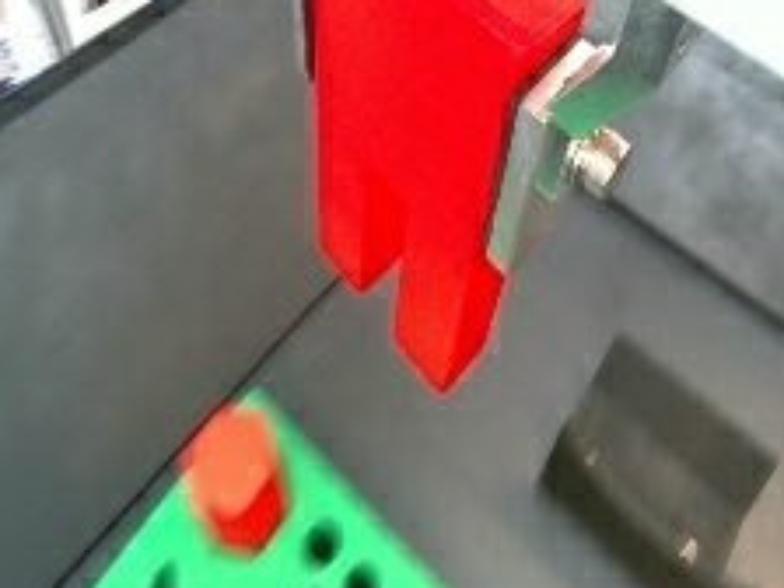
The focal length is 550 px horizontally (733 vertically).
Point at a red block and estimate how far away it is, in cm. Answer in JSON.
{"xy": [236, 474], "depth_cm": 30.7}
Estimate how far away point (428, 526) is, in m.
0.392
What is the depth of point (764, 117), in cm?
46.8
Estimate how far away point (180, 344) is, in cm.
41.6
